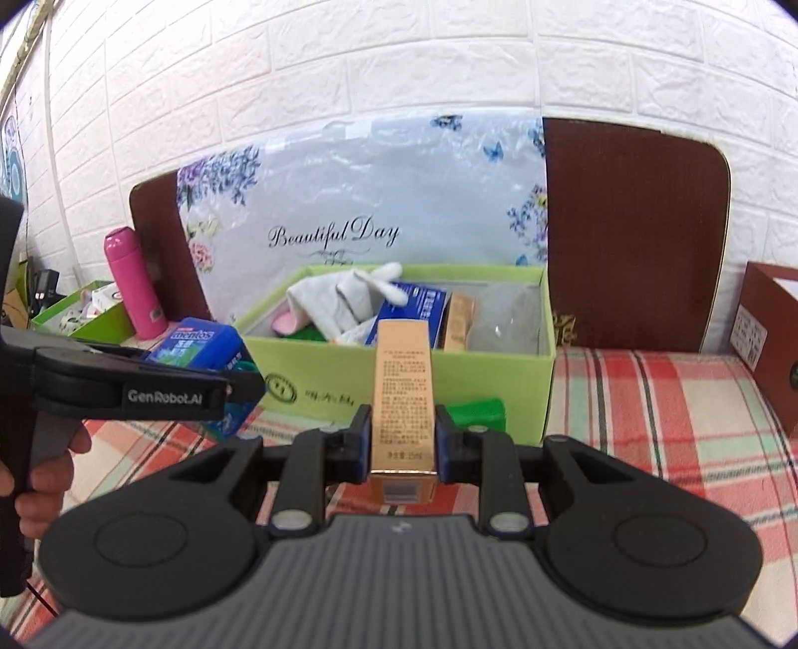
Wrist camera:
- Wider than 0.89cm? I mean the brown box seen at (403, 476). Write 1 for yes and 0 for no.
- 1
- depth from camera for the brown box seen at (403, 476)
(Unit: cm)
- The camera is 11.2cm from the brown box seen at (403, 476).
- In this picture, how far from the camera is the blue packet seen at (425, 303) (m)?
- Somewhere near 0.350m.
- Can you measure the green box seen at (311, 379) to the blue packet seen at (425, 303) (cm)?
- roughly 12.7cm
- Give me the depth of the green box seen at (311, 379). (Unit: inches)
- Estimated at 11.9in.
